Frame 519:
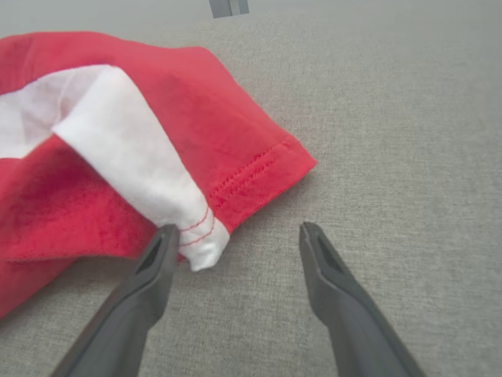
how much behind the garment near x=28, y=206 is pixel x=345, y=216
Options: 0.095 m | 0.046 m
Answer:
0.046 m
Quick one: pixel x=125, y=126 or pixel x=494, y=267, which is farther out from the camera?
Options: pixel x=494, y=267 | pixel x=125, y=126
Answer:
pixel x=494, y=267
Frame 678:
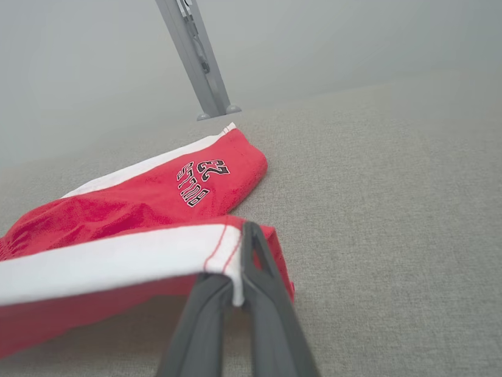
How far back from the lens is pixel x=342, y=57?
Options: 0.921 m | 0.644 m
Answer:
0.644 m
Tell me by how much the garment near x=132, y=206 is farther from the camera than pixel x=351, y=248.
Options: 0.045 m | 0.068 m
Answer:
0.068 m
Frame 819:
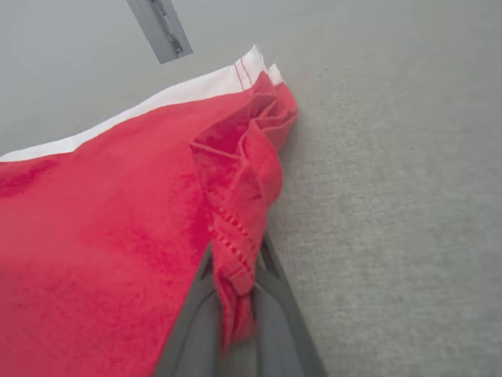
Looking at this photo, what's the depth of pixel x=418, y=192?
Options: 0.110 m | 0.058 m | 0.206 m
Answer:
0.110 m
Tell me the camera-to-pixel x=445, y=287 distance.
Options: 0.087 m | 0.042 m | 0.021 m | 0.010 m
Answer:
0.087 m
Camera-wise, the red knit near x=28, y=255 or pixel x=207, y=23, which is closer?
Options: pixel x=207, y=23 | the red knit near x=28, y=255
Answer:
the red knit near x=28, y=255
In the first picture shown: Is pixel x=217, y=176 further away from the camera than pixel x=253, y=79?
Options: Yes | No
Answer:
No
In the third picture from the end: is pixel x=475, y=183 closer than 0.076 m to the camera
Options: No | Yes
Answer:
No
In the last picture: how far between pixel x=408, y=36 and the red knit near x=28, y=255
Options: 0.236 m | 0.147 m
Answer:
0.236 m
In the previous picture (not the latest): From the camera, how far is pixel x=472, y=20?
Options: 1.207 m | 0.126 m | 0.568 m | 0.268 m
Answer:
0.568 m
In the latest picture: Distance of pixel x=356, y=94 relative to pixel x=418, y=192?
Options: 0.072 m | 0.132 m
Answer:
0.072 m
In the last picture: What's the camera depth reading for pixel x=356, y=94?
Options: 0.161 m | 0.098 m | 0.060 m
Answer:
0.161 m
